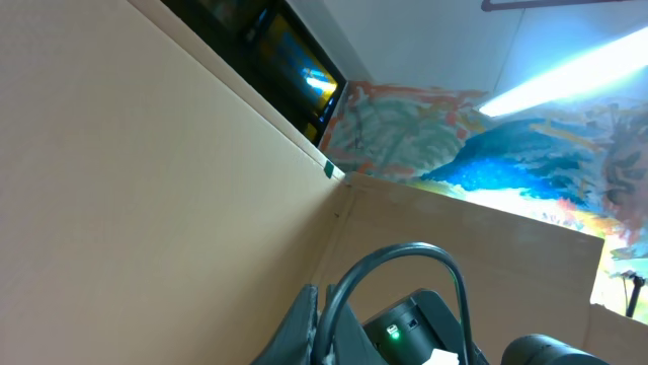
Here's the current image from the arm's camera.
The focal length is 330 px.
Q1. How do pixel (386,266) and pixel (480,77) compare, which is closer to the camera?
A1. Pixel (386,266)

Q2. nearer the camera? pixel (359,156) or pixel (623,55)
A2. Pixel (623,55)

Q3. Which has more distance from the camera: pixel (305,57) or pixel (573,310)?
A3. Pixel (305,57)

